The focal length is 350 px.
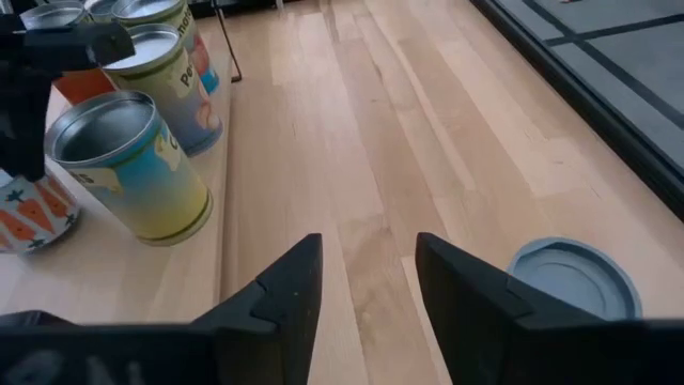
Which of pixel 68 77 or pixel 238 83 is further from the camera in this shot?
pixel 238 83

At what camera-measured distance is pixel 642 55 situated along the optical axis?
1767 mm

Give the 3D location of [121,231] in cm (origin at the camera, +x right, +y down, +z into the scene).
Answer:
(-18.5, 3.3, 28.6)

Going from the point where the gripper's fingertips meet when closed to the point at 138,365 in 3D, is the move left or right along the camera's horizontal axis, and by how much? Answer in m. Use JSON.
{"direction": "left", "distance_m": 0.031}

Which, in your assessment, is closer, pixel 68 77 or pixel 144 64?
pixel 144 64

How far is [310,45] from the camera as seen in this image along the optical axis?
527mm

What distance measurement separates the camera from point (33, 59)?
190mm

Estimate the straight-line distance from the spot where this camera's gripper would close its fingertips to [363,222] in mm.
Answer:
217

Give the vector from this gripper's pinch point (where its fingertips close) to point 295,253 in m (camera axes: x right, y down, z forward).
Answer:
(-0.022, -0.003, -0.023)

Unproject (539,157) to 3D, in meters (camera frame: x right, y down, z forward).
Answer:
(0.203, -0.036, 0.355)

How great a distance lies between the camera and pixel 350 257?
305 mm

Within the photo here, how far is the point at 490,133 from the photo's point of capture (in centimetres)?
38.2

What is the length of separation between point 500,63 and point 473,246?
287 millimetres

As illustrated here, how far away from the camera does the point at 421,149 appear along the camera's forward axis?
1.235ft

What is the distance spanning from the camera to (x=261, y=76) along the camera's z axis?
1.605ft

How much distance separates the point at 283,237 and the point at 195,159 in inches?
4.51

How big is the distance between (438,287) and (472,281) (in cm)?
1.7

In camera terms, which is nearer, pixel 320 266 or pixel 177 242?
pixel 320 266

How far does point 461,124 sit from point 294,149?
7.60 inches

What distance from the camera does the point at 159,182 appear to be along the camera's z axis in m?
0.232

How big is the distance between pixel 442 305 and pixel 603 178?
340mm

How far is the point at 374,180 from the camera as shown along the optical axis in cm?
35.5

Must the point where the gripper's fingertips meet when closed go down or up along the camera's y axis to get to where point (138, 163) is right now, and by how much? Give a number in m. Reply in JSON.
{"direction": "up", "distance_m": 0.037}

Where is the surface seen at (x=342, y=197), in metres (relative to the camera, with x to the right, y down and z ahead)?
(0.000, 0.005, 0.346)

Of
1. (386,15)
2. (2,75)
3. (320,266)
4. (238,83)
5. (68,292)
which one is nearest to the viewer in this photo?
(320,266)

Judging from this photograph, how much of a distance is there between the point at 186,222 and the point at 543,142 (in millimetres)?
359

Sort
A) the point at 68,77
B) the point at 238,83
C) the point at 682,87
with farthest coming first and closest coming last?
the point at 682,87 > the point at 238,83 > the point at 68,77
